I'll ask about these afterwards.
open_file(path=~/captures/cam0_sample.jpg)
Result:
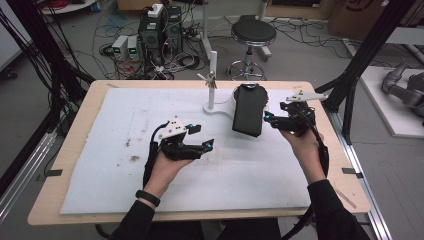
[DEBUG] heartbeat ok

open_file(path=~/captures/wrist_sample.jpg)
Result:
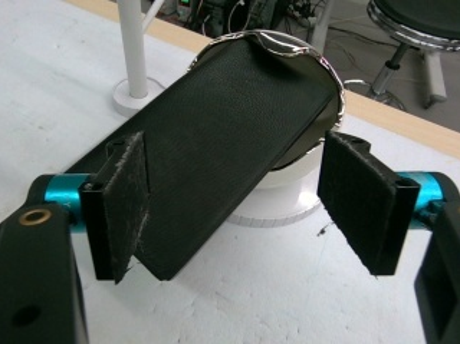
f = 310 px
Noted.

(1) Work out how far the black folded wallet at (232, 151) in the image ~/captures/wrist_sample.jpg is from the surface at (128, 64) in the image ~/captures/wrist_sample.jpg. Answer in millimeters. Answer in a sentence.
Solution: The straight-line distance between the black folded wallet at (232, 151) in the image ~/captures/wrist_sample.jpg and the surface at (128, 64) in the image ~/captures/wrist_sample.jpg is 173 millimetres.
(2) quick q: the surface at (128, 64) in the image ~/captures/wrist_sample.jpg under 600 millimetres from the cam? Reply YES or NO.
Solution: YES
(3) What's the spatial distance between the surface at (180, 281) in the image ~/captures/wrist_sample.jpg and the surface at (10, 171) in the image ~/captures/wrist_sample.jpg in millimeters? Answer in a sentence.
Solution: From the surface at (180, 281) in the image ~/captures/wrist_sample.jpg to the surface at (10, 171) in the image ~/captures/wrist_sample.jpg it is 189 millimetres.
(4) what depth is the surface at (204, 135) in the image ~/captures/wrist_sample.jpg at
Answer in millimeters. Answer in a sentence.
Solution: Looking through the camera, the surface at (204, 135) in the image ~/captures/wrist_sample.jpg is about 213 millimetres away.
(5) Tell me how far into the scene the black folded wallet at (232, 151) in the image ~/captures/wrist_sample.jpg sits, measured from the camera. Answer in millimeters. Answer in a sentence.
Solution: From the lens, the black folded wallet at (232, 151) in the image ~/captures/wrist_sample.jpg is about 209 millimetres away.
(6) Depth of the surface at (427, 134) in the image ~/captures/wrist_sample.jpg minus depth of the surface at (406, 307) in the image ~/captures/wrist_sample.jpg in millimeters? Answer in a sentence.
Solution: From the viewpoint, the surface at (427, 134) in the image ~/captures/wrist_sample.jpg is farther than the surface at (406, 307) in the image ~/captures/wrist_sample.jpg by approximately 162 millimetres.
